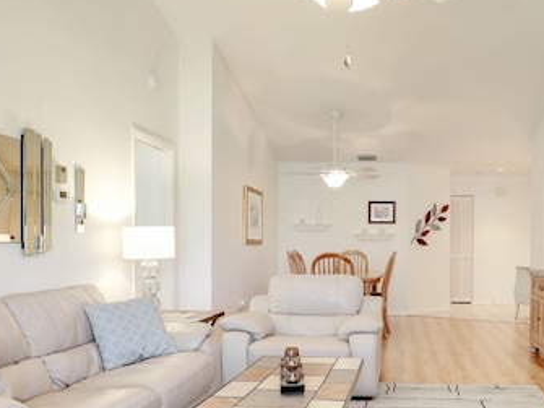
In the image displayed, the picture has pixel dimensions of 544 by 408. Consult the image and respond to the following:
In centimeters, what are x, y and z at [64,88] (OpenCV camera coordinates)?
(-134, -73, 398)

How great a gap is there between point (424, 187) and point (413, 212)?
463mm

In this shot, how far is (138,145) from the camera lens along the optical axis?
18.5 ft

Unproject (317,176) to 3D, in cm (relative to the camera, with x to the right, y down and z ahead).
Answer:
(76, -42, 902)

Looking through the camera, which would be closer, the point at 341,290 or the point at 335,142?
the point at 341,290

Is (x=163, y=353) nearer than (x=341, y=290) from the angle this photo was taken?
Yes

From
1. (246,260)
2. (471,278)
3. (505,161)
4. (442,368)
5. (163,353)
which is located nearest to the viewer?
(163,353)

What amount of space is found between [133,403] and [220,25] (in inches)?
156

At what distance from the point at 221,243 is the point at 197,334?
2279mm

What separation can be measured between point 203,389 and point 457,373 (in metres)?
2.39

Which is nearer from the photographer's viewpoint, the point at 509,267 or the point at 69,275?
the point at 69,275

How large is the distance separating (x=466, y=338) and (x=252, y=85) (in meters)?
3.94

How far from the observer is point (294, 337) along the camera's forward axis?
4.19 metres

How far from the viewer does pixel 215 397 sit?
2.50 m

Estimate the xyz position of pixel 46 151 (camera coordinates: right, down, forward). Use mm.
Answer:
(-1373, -301, 3725)

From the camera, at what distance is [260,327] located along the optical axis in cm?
415

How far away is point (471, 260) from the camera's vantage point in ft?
33.2

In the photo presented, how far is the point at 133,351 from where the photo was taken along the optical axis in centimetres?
340

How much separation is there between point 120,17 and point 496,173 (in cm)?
747

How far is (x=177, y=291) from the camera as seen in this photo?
17.9 ft

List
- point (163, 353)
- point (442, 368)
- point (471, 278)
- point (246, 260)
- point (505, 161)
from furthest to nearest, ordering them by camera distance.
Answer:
point (471, 278) → point (505, 161) → point (246, 260) → point (442, 368) → point (163, 353)

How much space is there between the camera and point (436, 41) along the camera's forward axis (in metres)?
5.44

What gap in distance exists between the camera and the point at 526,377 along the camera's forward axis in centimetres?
436
